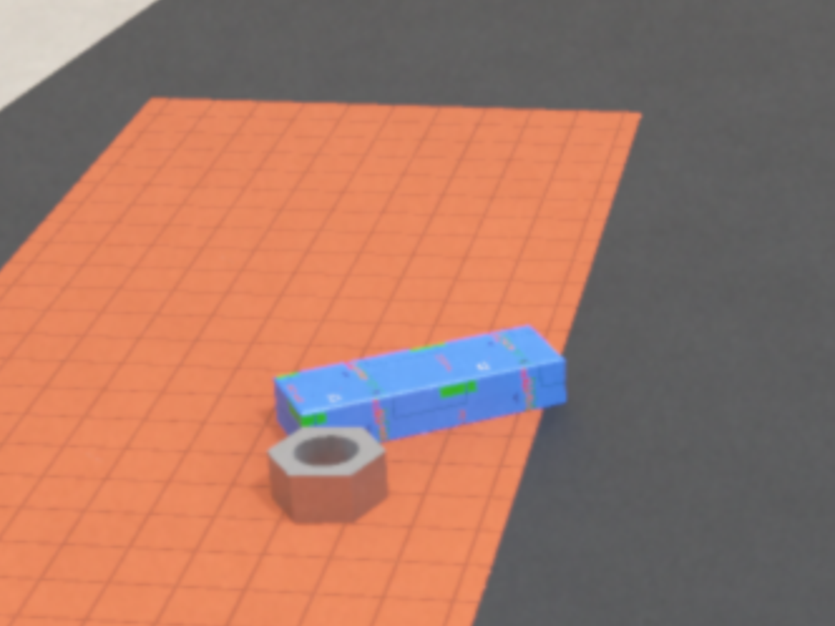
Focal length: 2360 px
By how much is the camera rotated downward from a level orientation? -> 24°.
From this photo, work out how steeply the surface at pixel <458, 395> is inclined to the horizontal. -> 89°.
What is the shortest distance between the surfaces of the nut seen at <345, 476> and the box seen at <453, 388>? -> 1.2 centimeters.
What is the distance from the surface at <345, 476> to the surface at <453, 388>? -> 8.4 centimeters.
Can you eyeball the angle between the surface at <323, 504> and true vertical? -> 0°.
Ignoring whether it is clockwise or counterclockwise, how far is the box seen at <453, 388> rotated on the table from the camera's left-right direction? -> 20°.
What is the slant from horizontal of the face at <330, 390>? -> 0°.
